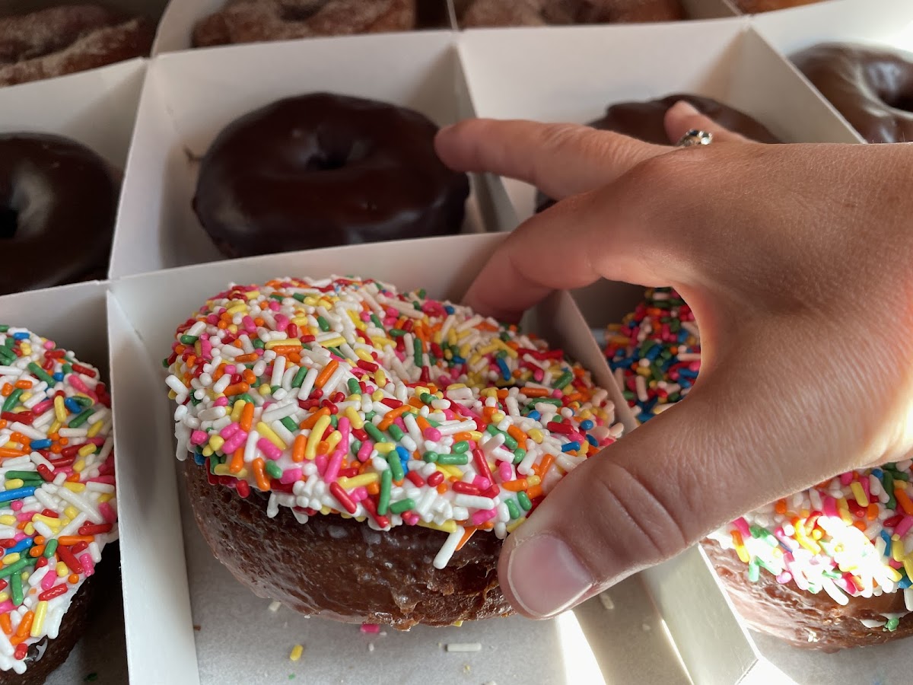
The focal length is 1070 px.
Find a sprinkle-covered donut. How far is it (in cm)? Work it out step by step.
Location: (370, 443)
Edge pixels: (176, 414), (618, 435)
Size in pixels = sqrt((618 - 176)^2 + (435 - 414)^2) = 442 px
Real size ≈ 9.4 cm
Distance from the camera = focal length * real size / size in pixels = 1070 * 9.4 / 442 = 22.8 cm
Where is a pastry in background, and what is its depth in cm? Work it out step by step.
Location: (325, 178)
Edge pixels: (196, 186), (465, 175)
Size in pixels = sqrt((465 - 196)^2 + (186 - 175)^2) = 269 px
Real size ≈ 7.7 cm
Distance from the camera = focal length * real size / size in pixels = 1070 * 7.7 / 269 = 30.6 cm
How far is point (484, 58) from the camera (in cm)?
36.1
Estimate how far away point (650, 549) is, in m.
0.20
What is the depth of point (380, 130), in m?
0.32
